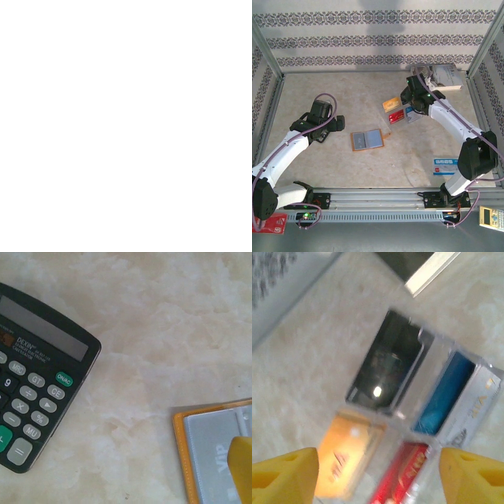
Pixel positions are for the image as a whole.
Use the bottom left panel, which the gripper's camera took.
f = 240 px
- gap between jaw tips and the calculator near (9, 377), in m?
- Approx. 0.157 meters
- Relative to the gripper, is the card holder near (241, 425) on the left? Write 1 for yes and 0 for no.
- 0
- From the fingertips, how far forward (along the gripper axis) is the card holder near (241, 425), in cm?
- Approx. 11.9 centimeters
